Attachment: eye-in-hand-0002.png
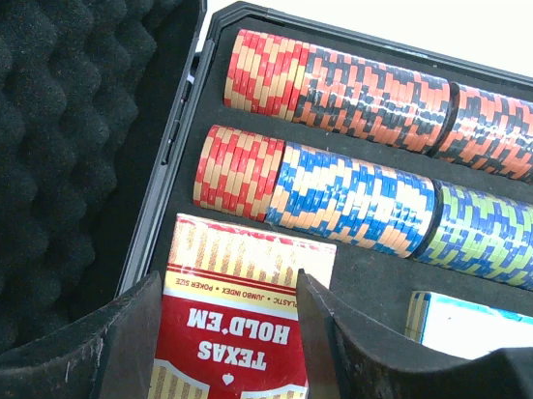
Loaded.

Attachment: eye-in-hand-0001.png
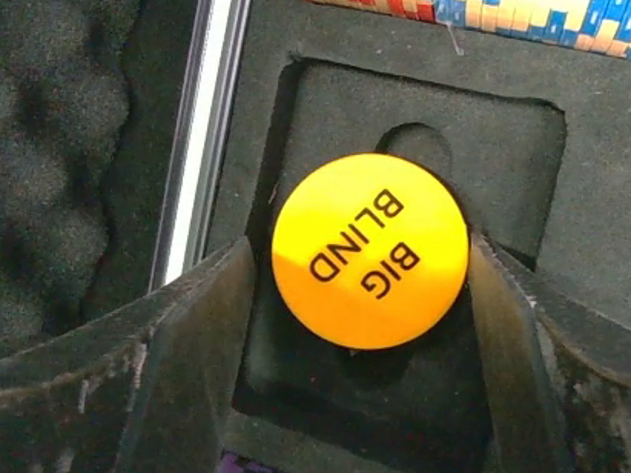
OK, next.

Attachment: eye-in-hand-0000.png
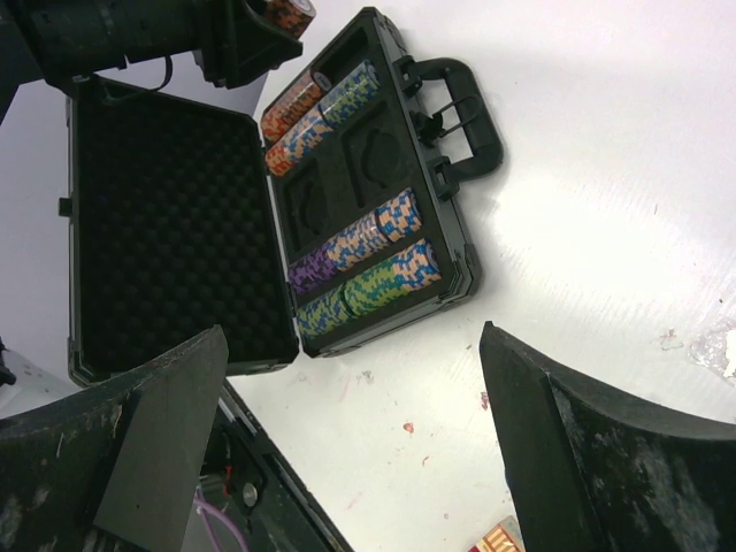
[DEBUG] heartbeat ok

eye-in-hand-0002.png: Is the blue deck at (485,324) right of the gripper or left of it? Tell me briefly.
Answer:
Right, that's it.
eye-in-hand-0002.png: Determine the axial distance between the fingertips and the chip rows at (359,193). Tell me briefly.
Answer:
3.5 cm ahead.
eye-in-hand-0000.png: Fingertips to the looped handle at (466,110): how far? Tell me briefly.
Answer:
33.8 cm from the fingertips.
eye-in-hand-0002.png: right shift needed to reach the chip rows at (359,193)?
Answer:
Yes.
